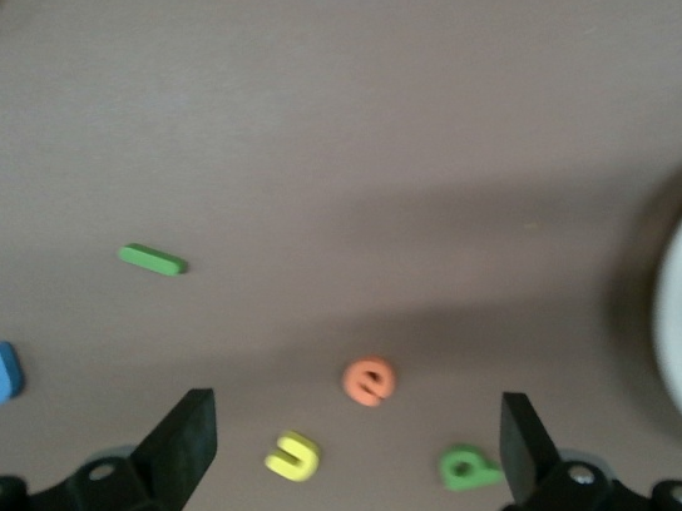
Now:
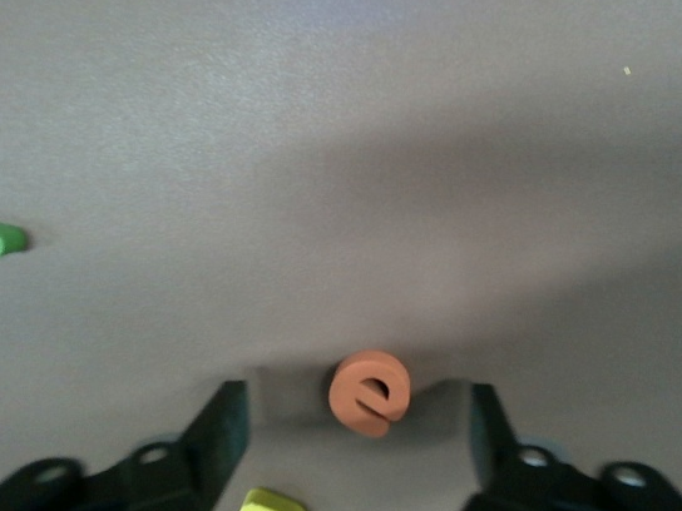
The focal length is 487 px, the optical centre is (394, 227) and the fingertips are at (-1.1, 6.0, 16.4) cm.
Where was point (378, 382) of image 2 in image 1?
[374, 373]
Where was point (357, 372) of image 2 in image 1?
[360, 367]
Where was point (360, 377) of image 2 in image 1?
[361, 370]
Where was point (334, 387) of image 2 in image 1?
[348, 374]
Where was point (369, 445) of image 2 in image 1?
[366, 411]
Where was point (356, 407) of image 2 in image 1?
[360, 387]
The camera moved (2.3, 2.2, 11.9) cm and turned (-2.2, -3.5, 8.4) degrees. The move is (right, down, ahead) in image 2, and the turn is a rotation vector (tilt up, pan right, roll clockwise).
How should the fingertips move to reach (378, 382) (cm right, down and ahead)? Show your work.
Same point in image 1: (374, 373)
Lens distortion: small
Corrected for the turn = (374, 373) rotated by (2.2, 3.5, -8.4) degrees = (424, 352)
Shift in x = 424 - 378 = 46 px
Pixels from centre = 424 - 394 = 30 px
Depth = (focal length * move right - pixels from centre * move ahead) / shift = (487 * 2.3 - 30 * 11.9) / 46 = (1120.1 - 357) / 46 = 763.1 / 46 = 16.6 cm
Right of the camera = (x - centre x) * depth / focal length = (378 - 394) * 16.6 / 487 = -0.5 cm
Down from the camera = (y - centre y) * depth / focal length = (382 - 227) * 16.6 / 487 = 5.3 cm
Offset = (right, down, depth) - fingertips = (-0.5, 5.3, 16.6) - (-1.1, 6.0, 16.4) = (0.6, -0.7, 0.2) cm
Between the fingers? yes
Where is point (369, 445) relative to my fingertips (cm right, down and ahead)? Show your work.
Same point in image 1: (366, 411)
Lens distortion: small
Corrected for the turn = (366, 411) rotated by (2.2, 3.5, -8.4) degrees = (421, 390)
Shift in y = 390 - 445 = -55 px
Pixels from centre = 390 - 227 = 163 px
Depth = (focal length * move down - pixels from centre * move ahead) / shift = (487 * 2.2 - 163 * 11.9) / (-55) = (1071.4 - 1939.7) / (-55) = -868.3 / (-55) = 15.8 cm
Right of the camera = (x - centre x) * depth / focal length = (369 - 394) * 15.8 / 487 = -0.8 cm
Down from the camera = (y - centre y) * depth / focal length = (445 - 227) * 15.8 / 487 = 7.1 cm
Offset = (right, down, depth) - fingertips = (-0.8, 7.1, 15.8) - (-1.1, 6.0, 16.4) = (0.3, 1.1, -0.6) cm
Between the fingers? maybe
